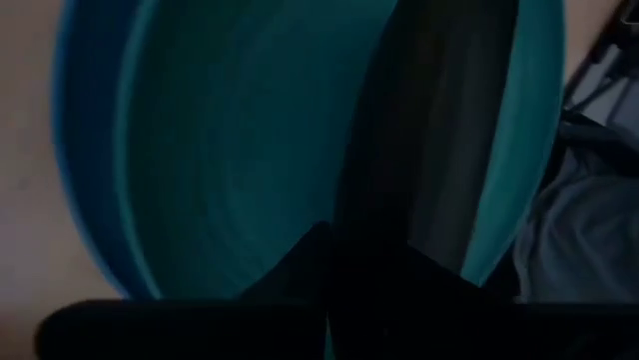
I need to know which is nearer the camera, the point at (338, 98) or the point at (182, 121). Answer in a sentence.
That would be the point at (182, 121).
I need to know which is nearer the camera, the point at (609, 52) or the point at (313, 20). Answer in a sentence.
That would be the point at (313, 20).
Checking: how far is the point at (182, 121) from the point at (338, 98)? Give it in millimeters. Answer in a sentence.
My estimate is 79mm.
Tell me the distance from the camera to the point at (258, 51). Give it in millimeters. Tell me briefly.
142mm.
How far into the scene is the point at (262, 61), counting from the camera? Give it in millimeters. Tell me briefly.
144mm from the camera.
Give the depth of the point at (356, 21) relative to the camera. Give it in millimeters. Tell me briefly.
Around 162mm.
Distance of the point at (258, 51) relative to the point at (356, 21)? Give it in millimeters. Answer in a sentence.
I'd say 55mm.
